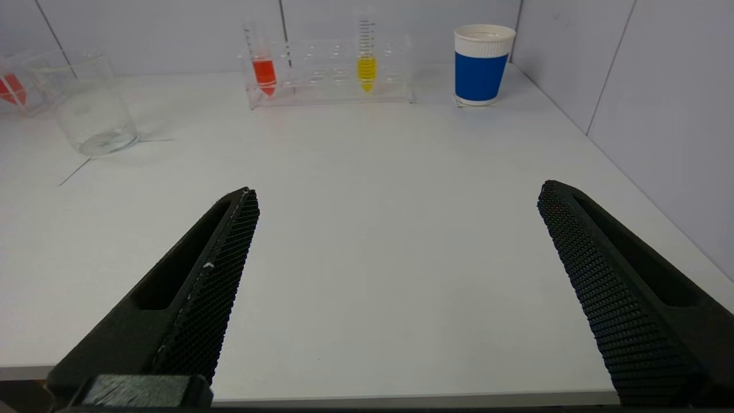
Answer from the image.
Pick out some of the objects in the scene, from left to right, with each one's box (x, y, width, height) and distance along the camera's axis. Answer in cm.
- clear glass beaker: [24, 50, 114, 106]; 39.5 cm
- clear test tube rack: [240, 36, 173, 74]; 56.1 cm
- test tube: [244, 20, 33, 76]; 52.1 cm
- test tube: [354, 6, 23, 87]; 51.0 cm
- blue paper cup: [455, 24, 61, 82]; 46.3 cm

